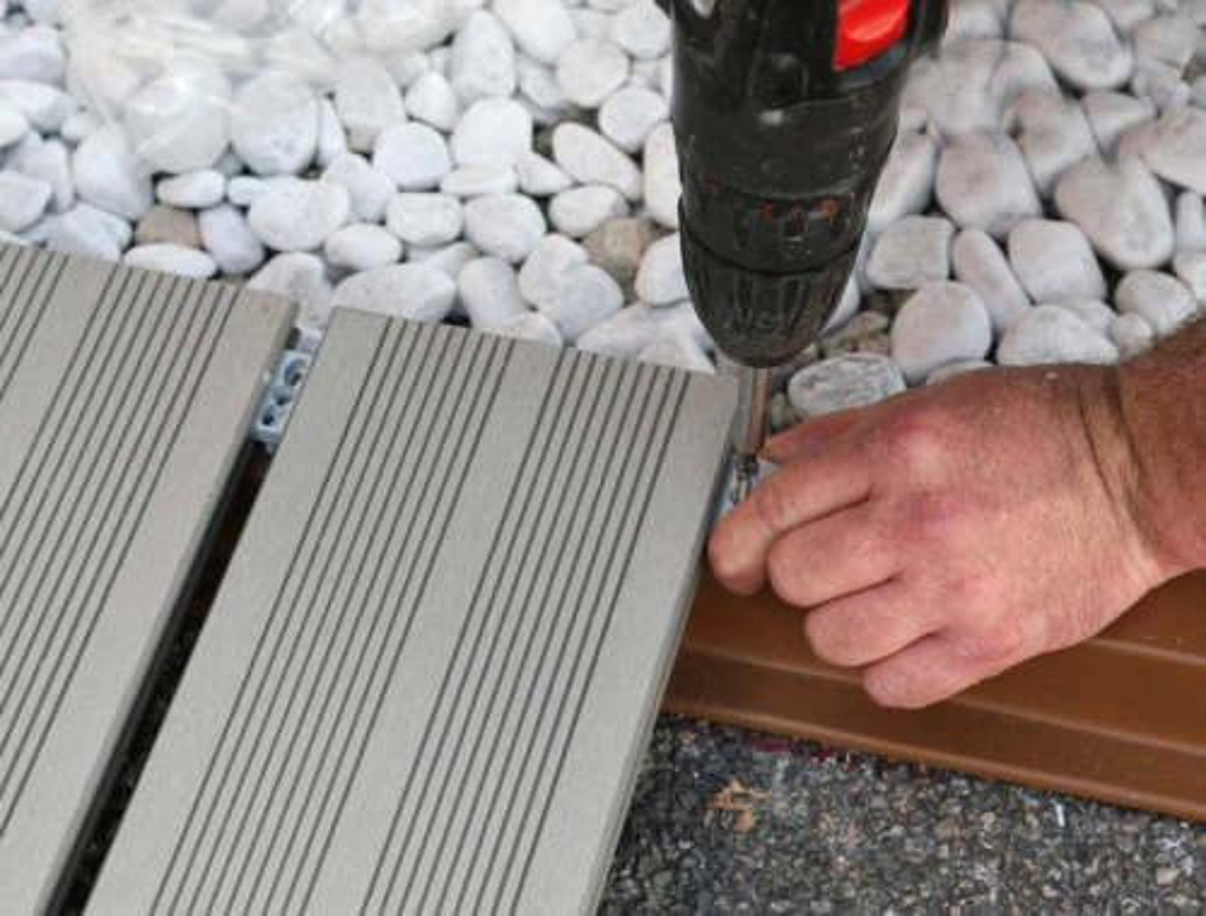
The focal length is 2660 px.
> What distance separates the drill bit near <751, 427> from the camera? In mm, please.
714 mm
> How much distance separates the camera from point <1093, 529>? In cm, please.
69.7 cm
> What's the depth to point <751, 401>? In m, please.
0.703 m
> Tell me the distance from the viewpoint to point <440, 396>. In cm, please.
72.5 cm
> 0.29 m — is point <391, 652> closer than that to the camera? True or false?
False
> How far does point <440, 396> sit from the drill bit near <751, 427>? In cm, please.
8.5 cm
